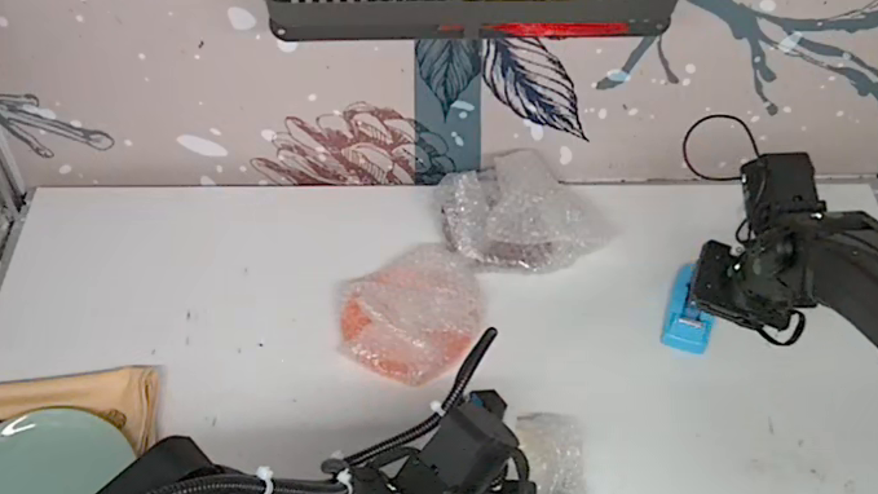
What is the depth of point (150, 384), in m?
1.015
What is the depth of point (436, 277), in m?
1.076
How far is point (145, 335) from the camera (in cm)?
108.8
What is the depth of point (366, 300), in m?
1.040
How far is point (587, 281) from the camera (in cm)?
112.2
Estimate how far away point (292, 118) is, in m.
1.195
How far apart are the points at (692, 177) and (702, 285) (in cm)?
10.8
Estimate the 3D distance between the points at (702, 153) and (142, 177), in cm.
73.4
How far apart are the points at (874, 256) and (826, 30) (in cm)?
49.9
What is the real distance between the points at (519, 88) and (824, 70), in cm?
37.1
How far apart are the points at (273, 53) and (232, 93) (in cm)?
8.0
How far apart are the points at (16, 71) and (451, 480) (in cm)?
75.3
